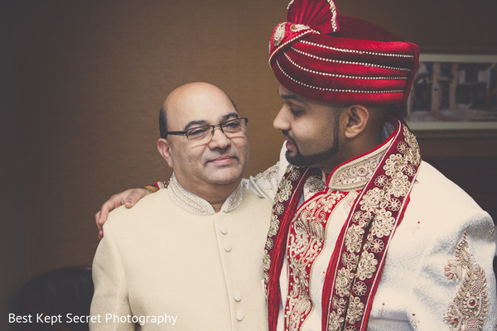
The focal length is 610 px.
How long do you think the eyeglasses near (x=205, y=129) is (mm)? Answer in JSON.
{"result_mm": 141}
